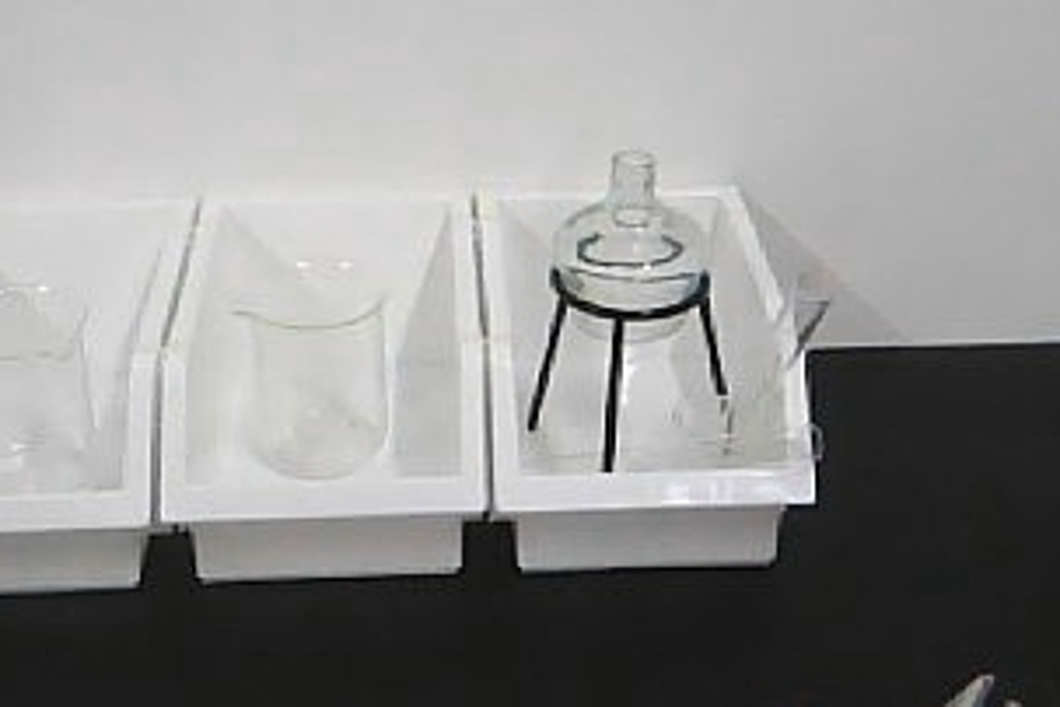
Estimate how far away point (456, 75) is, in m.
0.975
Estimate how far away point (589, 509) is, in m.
0.826
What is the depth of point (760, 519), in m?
0.838
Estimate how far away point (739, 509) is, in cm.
82.8
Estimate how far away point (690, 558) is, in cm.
85.4
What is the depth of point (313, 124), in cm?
98.0
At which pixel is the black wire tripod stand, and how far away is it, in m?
(624, 309), 0.868 m
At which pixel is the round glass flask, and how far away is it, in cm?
(638, 274), 90.2 cm
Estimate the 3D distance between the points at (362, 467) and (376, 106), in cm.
20.4
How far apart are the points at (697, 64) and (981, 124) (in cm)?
17.2
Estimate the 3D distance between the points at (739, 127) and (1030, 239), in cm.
19.7
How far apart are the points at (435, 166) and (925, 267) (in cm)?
30.2
